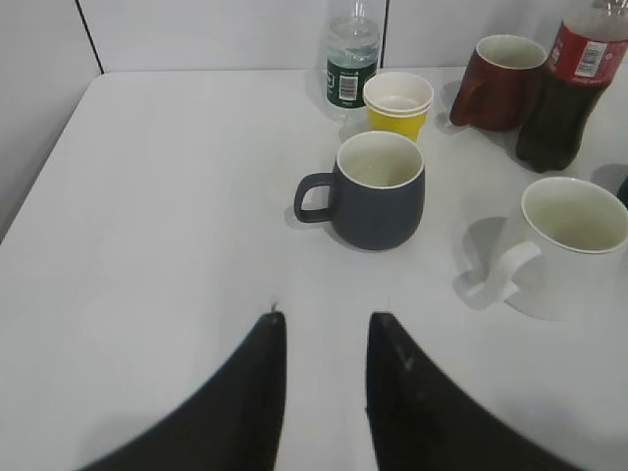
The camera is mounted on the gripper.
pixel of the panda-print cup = not in this picture
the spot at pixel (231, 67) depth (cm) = 67.4
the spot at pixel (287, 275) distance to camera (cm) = 42.7
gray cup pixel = (378, 191)
